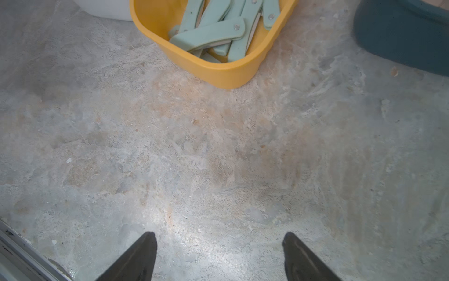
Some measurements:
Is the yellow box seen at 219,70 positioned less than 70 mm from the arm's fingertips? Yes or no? No.
